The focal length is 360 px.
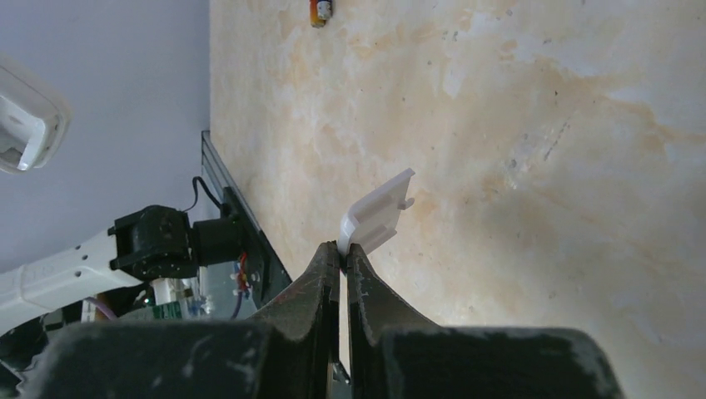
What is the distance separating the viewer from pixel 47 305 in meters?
0.42

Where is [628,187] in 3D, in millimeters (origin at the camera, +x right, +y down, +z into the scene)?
(90, -5, 116)

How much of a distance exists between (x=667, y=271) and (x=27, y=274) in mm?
568

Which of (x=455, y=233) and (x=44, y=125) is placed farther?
(x=455, y=233)

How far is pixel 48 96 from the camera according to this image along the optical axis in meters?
0.13

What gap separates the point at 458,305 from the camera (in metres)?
0.19

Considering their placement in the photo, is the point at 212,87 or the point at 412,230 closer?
the point at 412,230

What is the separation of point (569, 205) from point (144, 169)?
74.8cm

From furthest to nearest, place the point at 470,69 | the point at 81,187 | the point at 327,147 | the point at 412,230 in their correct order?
the point at 81,187
the point at 327,147
the point at 412,230
the point at 470,69

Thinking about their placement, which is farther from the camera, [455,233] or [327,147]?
[327,147]

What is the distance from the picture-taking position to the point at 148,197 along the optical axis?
72.8cm

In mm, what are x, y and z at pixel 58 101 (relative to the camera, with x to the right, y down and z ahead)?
(-110, -37, 133)

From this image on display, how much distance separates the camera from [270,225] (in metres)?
0.43

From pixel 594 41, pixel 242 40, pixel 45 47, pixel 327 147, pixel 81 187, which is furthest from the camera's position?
pixel 81 187

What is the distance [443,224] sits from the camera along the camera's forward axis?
7.42 inches

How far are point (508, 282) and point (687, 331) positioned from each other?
6.0 centimetres

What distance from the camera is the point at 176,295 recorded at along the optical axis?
35.12 inches

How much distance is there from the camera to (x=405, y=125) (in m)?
0.20

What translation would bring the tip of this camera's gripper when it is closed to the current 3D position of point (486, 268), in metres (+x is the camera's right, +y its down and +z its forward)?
(0.066, 0.011, 0.019)

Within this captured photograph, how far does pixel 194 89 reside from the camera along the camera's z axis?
667mm

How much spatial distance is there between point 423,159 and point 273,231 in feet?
0.88

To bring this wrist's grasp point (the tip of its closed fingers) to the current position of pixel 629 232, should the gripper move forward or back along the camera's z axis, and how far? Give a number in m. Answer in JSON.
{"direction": "back", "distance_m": 0.032}

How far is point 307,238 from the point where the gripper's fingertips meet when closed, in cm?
19.6

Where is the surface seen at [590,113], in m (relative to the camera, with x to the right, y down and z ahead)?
(0.082, -0.031, 0.123)

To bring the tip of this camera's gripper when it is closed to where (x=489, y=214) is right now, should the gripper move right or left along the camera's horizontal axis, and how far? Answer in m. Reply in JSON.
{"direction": "right", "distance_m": 0.066}

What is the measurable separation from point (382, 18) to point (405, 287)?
161 mm

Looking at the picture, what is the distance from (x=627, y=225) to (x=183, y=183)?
77.5 centimetres
